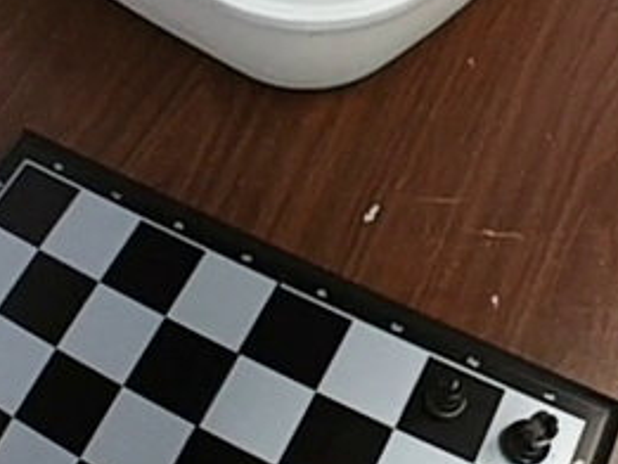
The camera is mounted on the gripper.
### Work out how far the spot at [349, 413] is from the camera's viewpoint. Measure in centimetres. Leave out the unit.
28.1

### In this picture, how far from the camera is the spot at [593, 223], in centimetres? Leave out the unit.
33.7

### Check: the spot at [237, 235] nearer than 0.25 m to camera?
no

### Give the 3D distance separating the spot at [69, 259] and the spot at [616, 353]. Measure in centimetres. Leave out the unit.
22.5

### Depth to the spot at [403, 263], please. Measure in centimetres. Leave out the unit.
32.8

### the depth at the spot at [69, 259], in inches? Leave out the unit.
12.3

